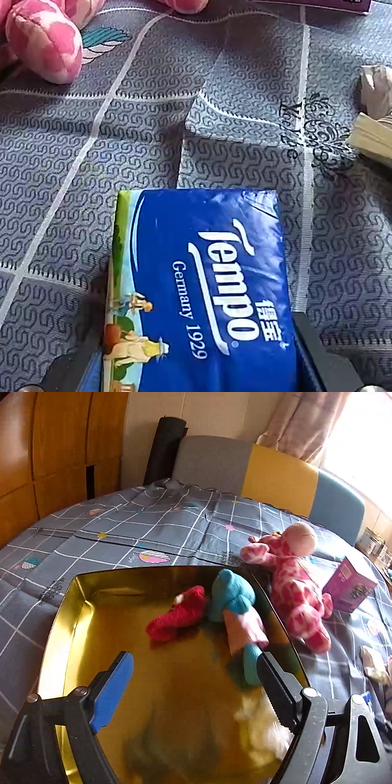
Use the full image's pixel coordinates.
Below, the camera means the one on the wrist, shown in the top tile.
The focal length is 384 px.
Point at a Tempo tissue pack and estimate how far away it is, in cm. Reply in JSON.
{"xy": [203, 306], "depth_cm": 9.8}
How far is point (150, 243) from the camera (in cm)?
10.9
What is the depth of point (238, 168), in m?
0.15
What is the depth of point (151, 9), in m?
0.25
